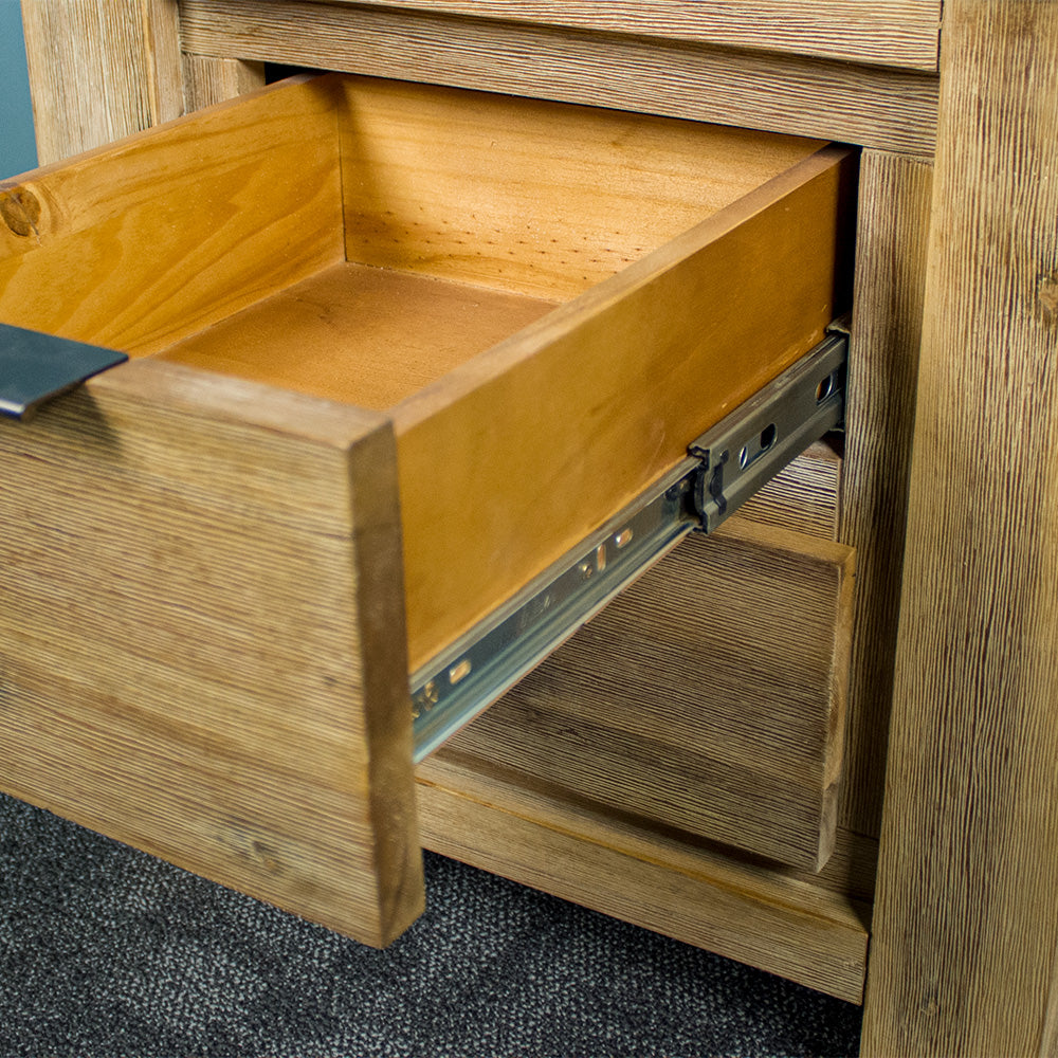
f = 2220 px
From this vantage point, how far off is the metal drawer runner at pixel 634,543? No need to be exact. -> approximately 98 cm
